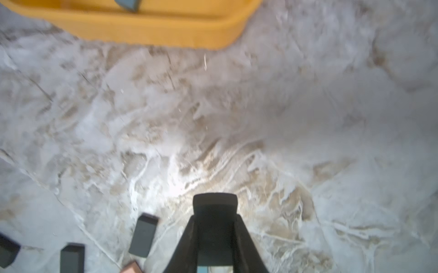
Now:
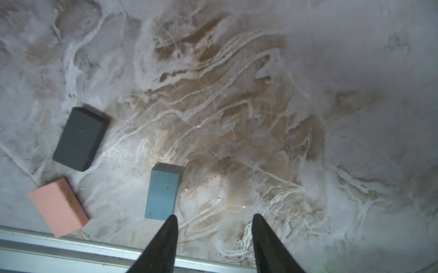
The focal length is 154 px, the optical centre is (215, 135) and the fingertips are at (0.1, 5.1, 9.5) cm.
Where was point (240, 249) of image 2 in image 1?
out of view
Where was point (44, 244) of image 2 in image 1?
out of view
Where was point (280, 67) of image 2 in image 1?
[263, 160]
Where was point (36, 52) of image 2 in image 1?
[114, 189]
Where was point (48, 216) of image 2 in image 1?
out of view
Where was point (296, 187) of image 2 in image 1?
[300, 244]
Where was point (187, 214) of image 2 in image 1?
out of view
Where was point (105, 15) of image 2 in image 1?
[148, 159]
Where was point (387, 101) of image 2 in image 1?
[360, 162]
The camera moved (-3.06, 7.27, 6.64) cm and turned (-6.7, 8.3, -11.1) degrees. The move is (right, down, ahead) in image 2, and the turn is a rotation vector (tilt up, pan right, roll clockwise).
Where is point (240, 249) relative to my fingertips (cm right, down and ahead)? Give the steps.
Same point in image 1: out of view, so can't triangulate
Depth: about 16.8 cm
Right of the camera: about 2.7 cm
Down from the camera: about 11.6 cm
From the fingertips = (right, down, depth) - fingertips = (2.7, 11.6, 16.8) - (0.1, 5.1, 9.5) = (2.6, 6.5, 7.3) cm
Would closing now pinch that exact spot? no
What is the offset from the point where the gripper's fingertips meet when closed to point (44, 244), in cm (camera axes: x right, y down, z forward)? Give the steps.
Same point in image 1: out of view, so can't triangulate
Depth: about 14.3 cm
Right of the camera: about -16.0 cm
Down from the camera: about 9.5 cm
From the fingertips = (right, down, depth) - fingertips = (-16.0, 9.5, 14.3) - (0.1, 5.1, 9.5) = (-16.1, 4.4, 4.8) cm
Would closing now pinch that exact spot? no
